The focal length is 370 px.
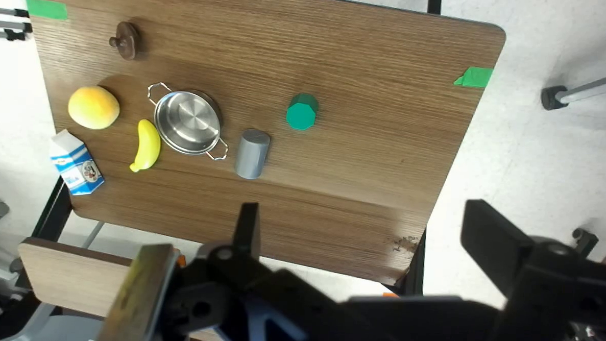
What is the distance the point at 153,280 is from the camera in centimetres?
9.9

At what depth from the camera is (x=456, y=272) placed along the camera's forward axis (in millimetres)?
1595

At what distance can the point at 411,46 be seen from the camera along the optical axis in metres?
0.470

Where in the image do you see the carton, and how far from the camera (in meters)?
(77, 164), 0.604 meters

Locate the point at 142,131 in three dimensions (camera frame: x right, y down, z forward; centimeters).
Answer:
(-24.7, -6.0, 57.4)

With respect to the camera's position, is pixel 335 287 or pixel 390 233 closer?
pixel 390 233

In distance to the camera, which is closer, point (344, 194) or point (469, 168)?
point (344, 194)

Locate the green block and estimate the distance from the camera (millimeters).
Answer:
(302, 114), 488 millimeters

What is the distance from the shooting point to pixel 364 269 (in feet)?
2.207

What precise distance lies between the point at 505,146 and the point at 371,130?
945mm

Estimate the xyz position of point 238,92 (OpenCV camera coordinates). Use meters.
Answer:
(-0.093, -0.112, 0.535)

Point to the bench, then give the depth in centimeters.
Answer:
[71,275], 60.2 centimeters

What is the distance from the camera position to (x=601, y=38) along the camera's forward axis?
1078 millimetres

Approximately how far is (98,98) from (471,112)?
0.523 metres

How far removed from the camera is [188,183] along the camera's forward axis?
0.632 m

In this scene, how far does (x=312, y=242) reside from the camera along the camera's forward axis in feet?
2.159

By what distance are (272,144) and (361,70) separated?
17.0cm

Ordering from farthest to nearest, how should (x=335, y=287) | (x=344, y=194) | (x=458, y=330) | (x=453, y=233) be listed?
(x=335, y=287), (x=453, y=233), (x=344, y=194), (x=458, y=330)

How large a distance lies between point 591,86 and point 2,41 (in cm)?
197.2

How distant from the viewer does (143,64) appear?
53.3 cm

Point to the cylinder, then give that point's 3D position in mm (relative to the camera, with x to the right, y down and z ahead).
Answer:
(251, 154), at (-72, -22, 525)

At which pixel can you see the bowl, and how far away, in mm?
(187, 123), 565 mm

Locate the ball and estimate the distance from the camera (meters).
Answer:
(94,107), 0.540 meters
